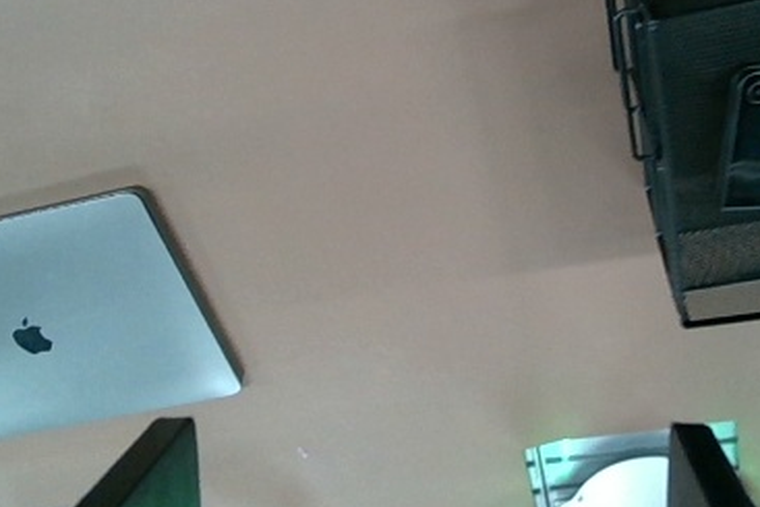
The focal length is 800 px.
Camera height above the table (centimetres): 53.0
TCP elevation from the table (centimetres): 41.2
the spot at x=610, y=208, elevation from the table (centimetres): 0.0
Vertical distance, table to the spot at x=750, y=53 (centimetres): 13.6
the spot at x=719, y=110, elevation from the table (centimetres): 13.9
